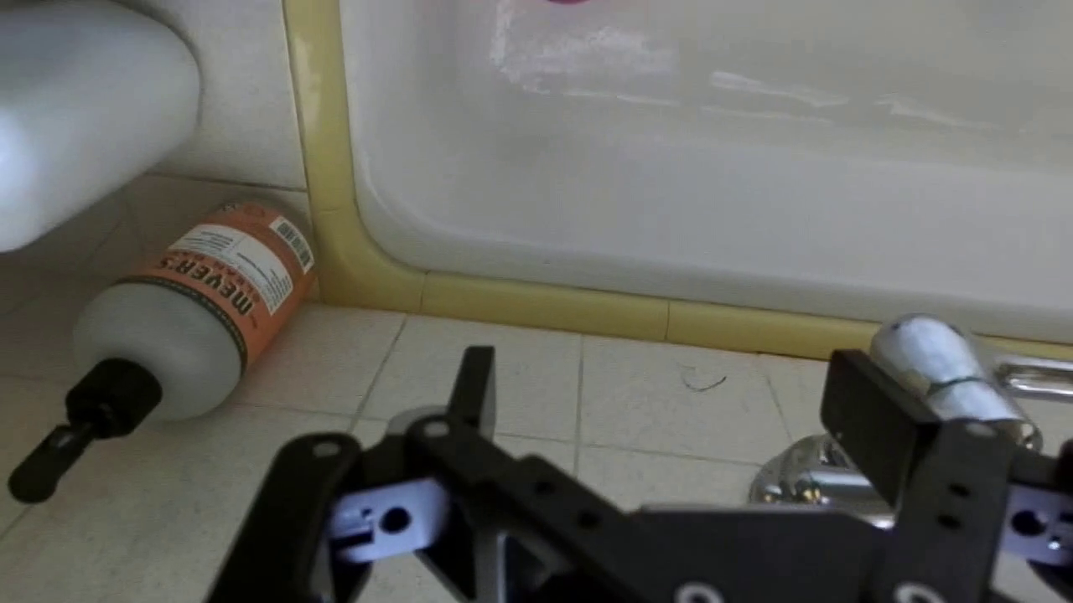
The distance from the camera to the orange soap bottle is 10.0 inches.
